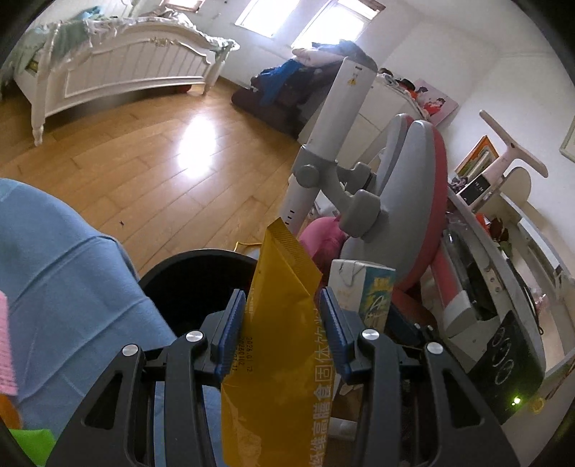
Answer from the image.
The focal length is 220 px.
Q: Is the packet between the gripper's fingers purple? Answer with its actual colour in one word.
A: Yellow
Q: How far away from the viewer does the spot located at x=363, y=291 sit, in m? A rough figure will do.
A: 0.18 metres
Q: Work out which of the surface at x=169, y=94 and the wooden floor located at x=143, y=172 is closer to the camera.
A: the wooden floor located at x=143, y=172
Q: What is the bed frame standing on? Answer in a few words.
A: The wooden floor
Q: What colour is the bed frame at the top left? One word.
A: White
